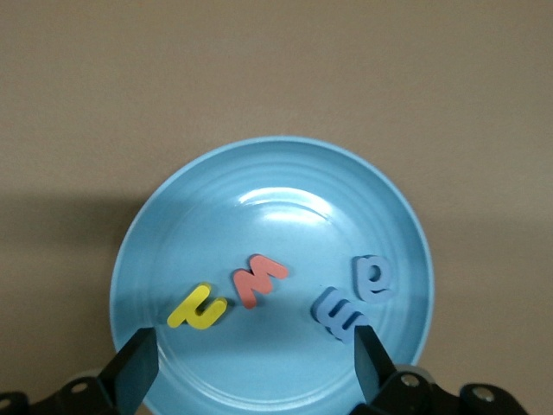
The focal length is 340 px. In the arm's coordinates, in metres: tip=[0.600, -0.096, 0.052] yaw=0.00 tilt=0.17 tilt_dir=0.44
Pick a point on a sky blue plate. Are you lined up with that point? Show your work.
Sky blue plate: pixel (296, 201)
Going straight down, the gripper lands at: (248, 300)
Offset right in the image ≈ 0.032 m
Offset up in the image ≈ 0.062 m
Image right, in the arm's axes = (cos(yaw), sin(yaw)) = (cos(0.00), sin(0.00)) = (1.000, 0.000)
Image up, in the arm's axes = (-sin(yaw), cos(yaw)) = (0.000, 1.000)
Move = offset right × image right + offset up × image up = 0.032 × (1.000, 0.000) + 0.062 × (0.000, 1.000) = (0.032, 0.062) m
Goal = tip + move = (0.600, -0.096) + (0.032, 0.062) = (0.632, -0.034) m
Length of the move = √(0.032² + 0.062²) = 0.070 m
Lined up (within 0.02 m)? 0.070 ≥ 0.02, so no
